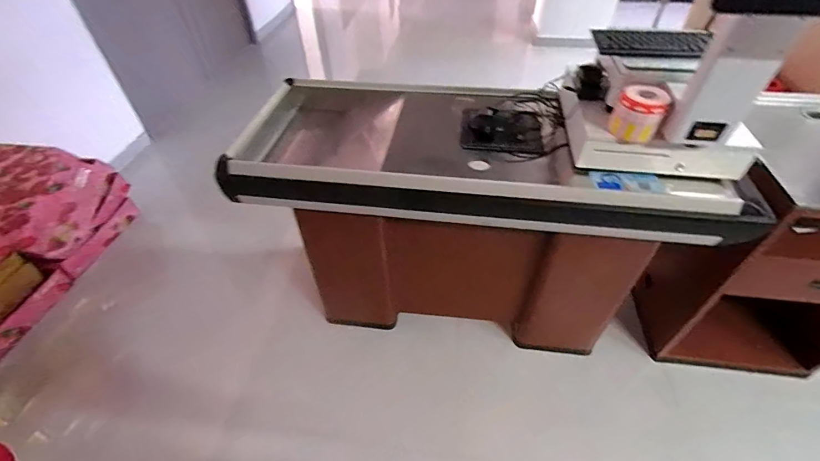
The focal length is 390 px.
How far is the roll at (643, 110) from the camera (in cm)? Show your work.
Edge pixels: (652, 85), (623, 142)
Real span ≈ 16.1 cm
Span in pixels = √((652 − 623)² + (142 − 85)²) = 64 px
Depth = focal length × real span / span in pixels = 390 × 16.1 / 64 = 98.1 cm
